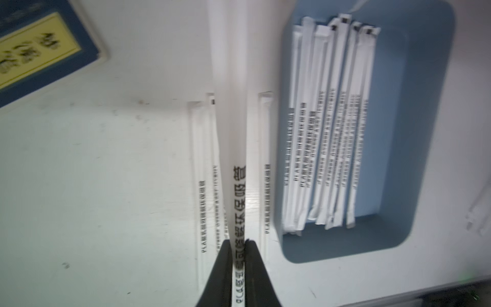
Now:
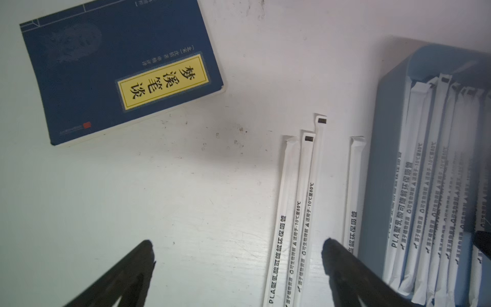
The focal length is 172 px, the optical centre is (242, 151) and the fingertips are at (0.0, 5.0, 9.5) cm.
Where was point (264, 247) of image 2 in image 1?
[190, 210]
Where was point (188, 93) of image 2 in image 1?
[58, 68]
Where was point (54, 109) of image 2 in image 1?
out of view
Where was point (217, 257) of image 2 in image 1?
[147, 228]
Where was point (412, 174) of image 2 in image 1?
[315, 122]
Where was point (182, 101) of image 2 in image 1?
[53, 79]
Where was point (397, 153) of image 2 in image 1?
[298, 104]
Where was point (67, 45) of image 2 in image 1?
out of view
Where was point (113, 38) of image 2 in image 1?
out of view
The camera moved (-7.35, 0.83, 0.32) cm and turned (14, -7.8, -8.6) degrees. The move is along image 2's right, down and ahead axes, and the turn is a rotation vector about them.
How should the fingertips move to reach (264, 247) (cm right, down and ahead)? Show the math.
In image 1: (190, 210)
Lens distortion: small
Corrected for the turn = (190, 210) rotated by (-14, 7.8, 8.6) degrees = (198, 251)
Shift in x = 198 - 264 = -66 px
Pixels from centre = 198 - 242 = -44 px
Depth = (focal length * move right - pixels from centre * move ahead) / shift = (172 * (-7.35) - (-44) * 0.32) / (-66) = (-1264.2 - (-14.08)) / (-66) = -1250.12 / (-66) = 18.9 cm
Right of the camera ~ 2.4 cm
Down from the camera ~ 9.9 cm
From the fingertips = (right, down, depth) - fingertips = (2.4, 9.9, 18.9) - (0.0, 5.0, 9.5) = (2.4, 4.9, 9.4) cm
Between the fingers? no
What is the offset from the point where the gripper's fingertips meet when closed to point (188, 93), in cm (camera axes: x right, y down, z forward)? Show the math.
In image 1: (58, 68)
Lens distortion: small
Corrected for the turn = (58, 68) rotated by (-14, 7.8, 8.6) degrees = (123, 102)
Shift in x = 123 - 188 = -65 px
Pixels from centre = 123 - 242 = -119 px
Depth = (focal length * move right - pixels from centre * move ahead) / shift = (172 * (-7.35) - (-119) * 0.32) / (-65) = (-1264.2 - (-38.08)) / (-65) = -1226.12 / (-65) = 18.9 cm
Right of the camera ~ -5.9 cm
Down from the camera ~ -5.9 cm
From the fingertips = (right, down, depth) - fingertips = (-5.9, -5.9, 18.9) - (0.0, 5.0, 9.5) = (-5.9, -10.9, 9.4) cm
Between the fingers? no
